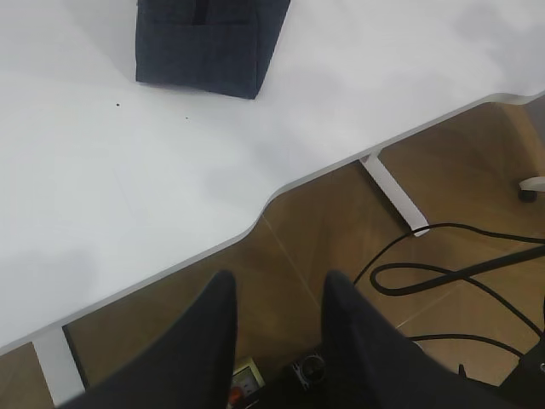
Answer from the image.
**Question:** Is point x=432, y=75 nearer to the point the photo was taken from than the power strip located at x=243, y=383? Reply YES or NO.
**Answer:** YES

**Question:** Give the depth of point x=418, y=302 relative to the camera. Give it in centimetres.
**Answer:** about 107.6 centimetres

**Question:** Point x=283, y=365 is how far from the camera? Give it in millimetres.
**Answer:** about 928 millimetres

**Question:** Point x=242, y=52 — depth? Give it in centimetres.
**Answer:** about 37.0 centimetres

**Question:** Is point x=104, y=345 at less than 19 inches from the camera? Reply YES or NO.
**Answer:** NO

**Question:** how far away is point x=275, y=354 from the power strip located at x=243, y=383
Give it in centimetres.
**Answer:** about 10.9 centimetres

